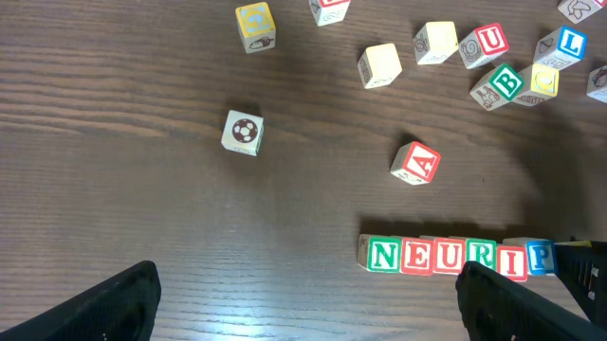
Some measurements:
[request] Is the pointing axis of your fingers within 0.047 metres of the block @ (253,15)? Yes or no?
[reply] No.
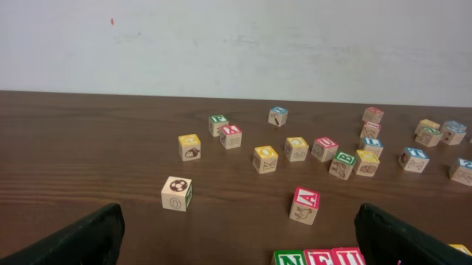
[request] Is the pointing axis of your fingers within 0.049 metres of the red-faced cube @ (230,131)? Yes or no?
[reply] No.
